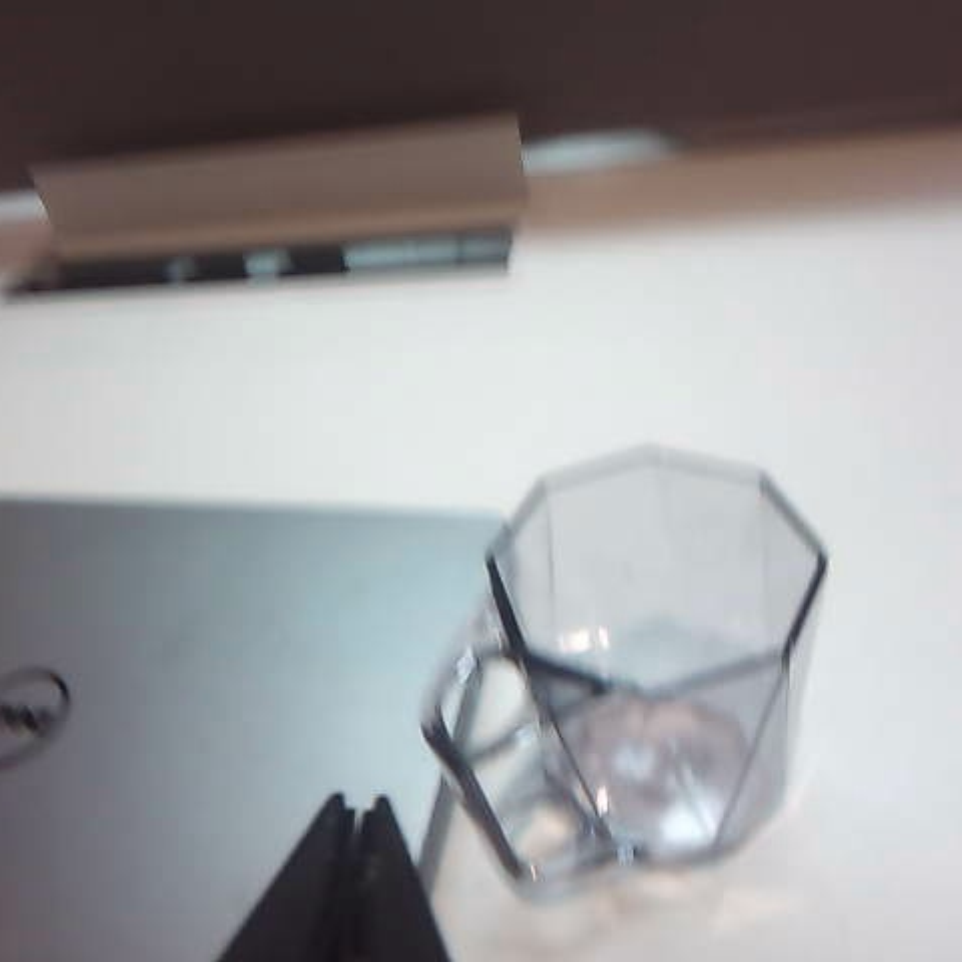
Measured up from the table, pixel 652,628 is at 1.8 centimeters.
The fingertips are 18.0 centimeters off the table.
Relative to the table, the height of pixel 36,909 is 1.9 centimeters.
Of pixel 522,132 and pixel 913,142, pixel 913,142 is lower.
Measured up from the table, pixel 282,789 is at 2.0 centimeters.
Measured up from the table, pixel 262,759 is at 2.0 centimeters.
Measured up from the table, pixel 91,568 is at 2.0 centimeters.
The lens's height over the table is 26.8 centimeters.
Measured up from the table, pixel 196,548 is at 2.0 centimeters.
